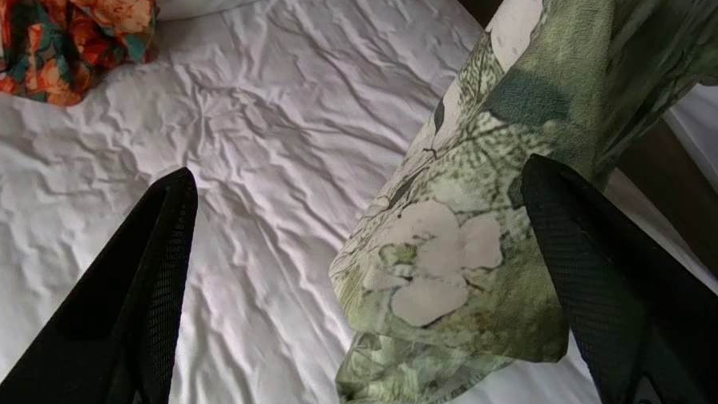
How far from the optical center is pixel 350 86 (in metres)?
0.872

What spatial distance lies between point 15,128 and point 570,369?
0.841m

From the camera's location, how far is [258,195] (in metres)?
0.733

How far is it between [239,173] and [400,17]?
46.7 cm

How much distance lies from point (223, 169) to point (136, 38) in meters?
0.255

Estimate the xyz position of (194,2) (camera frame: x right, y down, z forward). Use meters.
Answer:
(-0.292, -0.351, 0.879)

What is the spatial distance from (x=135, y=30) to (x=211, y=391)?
1.816 feet

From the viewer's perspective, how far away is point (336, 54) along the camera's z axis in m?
0.910

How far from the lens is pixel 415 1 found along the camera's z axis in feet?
3.343

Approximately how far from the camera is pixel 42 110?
2.452ft

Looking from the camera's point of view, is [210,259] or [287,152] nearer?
[210,259]

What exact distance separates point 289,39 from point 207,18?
0.519 ft

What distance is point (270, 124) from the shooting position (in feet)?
2.641

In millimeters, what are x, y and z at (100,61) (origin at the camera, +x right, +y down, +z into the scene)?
(-409, -222, 773)

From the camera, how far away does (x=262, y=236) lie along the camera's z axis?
700 mm

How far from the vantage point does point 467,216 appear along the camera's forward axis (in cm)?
15.9

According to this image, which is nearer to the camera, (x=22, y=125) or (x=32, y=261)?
(x=32, y=261)

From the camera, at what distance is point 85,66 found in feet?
2.484

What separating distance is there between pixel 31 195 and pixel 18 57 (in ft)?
0.750

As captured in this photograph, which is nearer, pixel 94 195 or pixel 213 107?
pixel 94 195

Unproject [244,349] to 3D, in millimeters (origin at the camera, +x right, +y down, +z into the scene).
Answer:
(-141, 179, 614)
